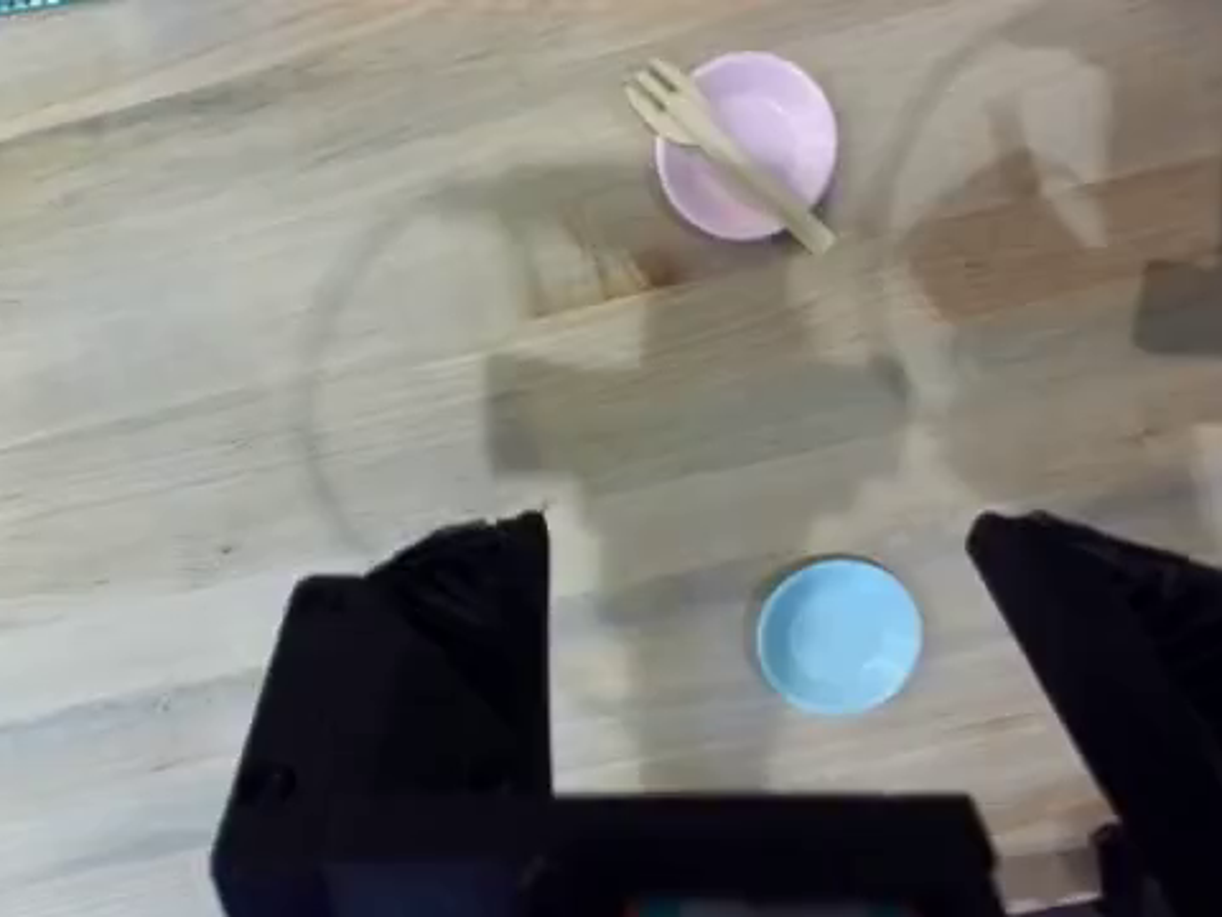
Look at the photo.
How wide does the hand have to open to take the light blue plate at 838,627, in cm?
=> 7.8 cm, roughly.
